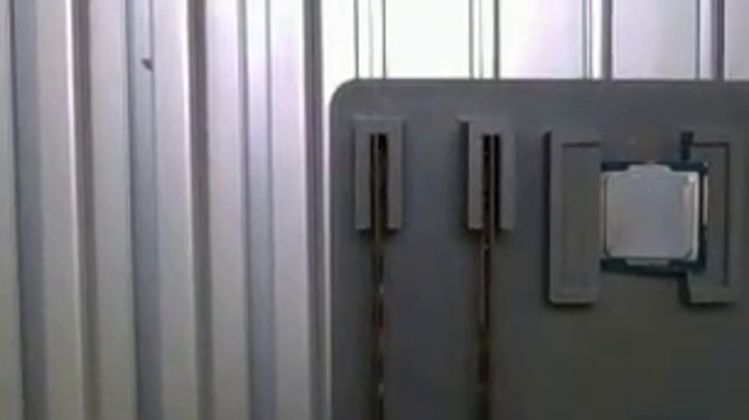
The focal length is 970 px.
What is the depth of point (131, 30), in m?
0.330
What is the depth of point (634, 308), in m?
0.331
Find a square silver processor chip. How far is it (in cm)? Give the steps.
Pixel: (654, 200)
Edge pixels: (653, 165), (653, 264)
Span in the image = 264 - 165 = 99 px
Actual span ≈ 3.3 cm
Depth = focal length · actual span / span in the image = 970 · 3.3 / 99 = 32.3 cm
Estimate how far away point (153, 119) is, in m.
0.331
